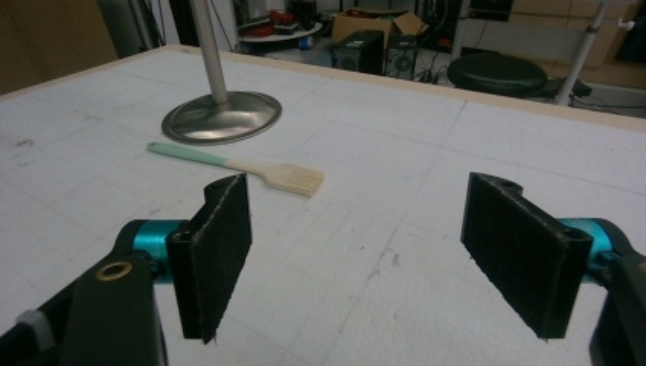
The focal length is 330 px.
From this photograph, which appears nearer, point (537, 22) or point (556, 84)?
point (556, 84)

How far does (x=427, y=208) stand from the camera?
26.8 centimetres

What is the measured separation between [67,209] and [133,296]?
0.291m

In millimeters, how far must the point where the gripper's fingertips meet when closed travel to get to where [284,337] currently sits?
113

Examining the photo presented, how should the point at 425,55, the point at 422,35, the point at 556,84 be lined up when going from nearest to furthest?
the point at 556,84 < the point at 425,55 < the point at 422,35

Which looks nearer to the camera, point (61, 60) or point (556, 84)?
point (556, 84)

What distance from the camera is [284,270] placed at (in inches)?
8.77

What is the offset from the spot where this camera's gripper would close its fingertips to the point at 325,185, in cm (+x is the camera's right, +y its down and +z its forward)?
(-0.7, -0.4, 18.4)

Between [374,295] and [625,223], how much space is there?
0.204 m

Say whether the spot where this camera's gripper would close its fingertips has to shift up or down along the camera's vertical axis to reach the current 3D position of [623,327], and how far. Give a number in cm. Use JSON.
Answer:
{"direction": "down", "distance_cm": 1.8}

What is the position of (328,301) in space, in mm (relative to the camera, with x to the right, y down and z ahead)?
(3, 73, 204)

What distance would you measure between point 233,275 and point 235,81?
0.480 metres

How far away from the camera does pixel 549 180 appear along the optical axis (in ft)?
0.956

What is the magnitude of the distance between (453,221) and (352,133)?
160mm

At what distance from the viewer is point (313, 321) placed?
0.635ft

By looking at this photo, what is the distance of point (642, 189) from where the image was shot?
0.277m

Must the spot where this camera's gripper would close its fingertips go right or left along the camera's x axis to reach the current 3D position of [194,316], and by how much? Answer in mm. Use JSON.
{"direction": "left", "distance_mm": 36}

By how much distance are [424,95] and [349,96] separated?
0.102m

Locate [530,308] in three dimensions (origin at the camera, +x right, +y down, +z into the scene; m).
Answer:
(0.046, 0.028, 0.073)

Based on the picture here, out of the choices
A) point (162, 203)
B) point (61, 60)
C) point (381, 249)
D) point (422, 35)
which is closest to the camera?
point (381, 249)

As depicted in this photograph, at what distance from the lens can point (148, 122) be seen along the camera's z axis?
410mm

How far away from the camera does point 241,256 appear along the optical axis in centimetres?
9.5

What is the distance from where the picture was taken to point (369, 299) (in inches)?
8.00

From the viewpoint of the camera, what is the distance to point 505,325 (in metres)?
0.187

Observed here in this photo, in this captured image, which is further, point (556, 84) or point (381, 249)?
point (556, 84)

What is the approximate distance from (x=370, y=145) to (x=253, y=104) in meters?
0.168

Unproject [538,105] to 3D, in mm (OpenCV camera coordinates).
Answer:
(272, -96, 414)
